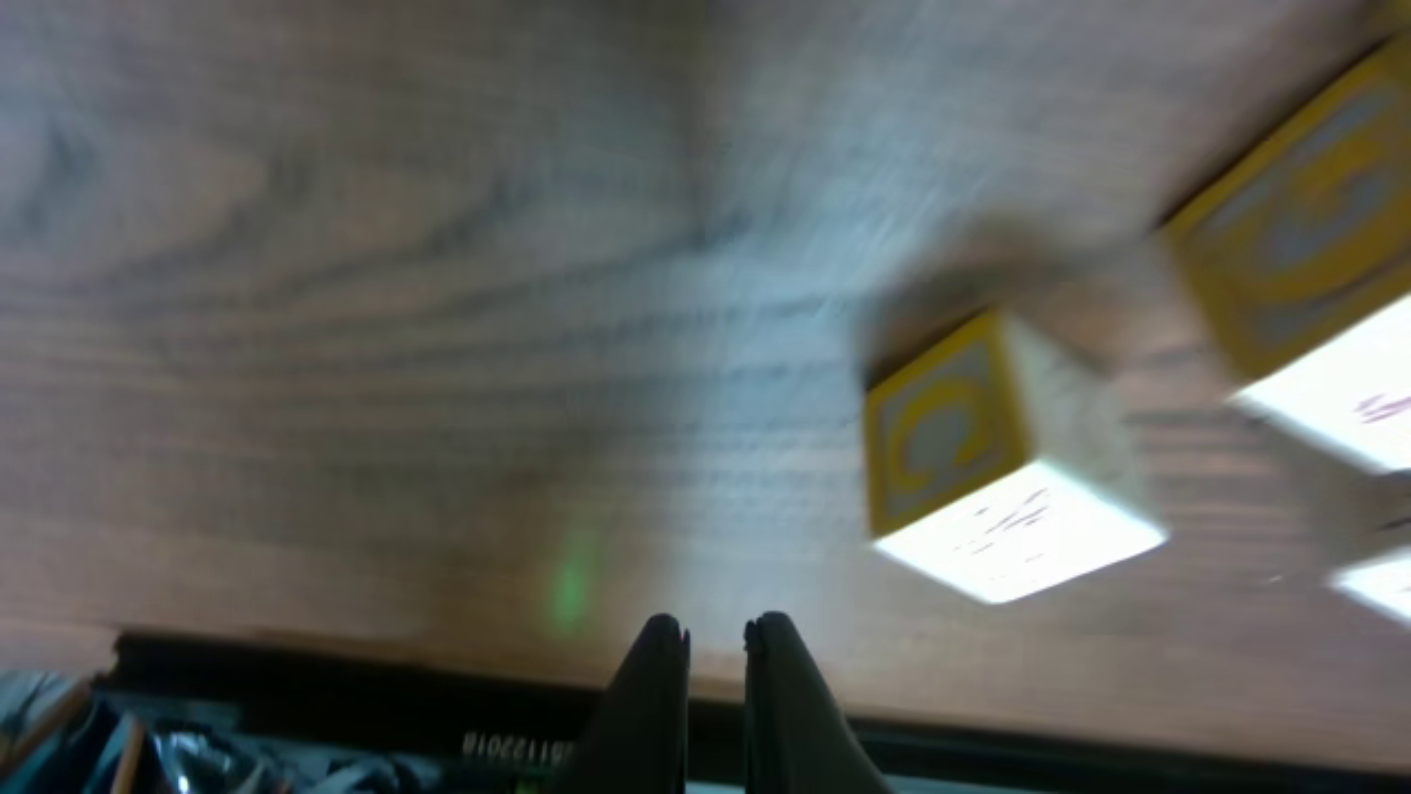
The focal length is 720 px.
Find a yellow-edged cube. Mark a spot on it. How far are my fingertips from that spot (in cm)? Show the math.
Where the fingertips would meet: pixel (701, 652), depth ~ 9.5 cm
Yellow-edged cube: pixel (1006, 492), depth ~ 9.6 cm
Forward = object depth - fingertip depth = 9.6 - 9.5 = 0.1 cm
Right of the fingertips ~ 4.1 cm
Down from the fingertips ~ -2.1 cm
Distance = sqrt(forward**2 + right**2 + down**2) = sqrt(0.1**2 + 4.1**2 + (-2.1)**2) = 4.6 cm
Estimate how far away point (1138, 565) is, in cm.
16.4
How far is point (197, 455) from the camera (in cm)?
16.0
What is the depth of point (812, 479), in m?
0.148
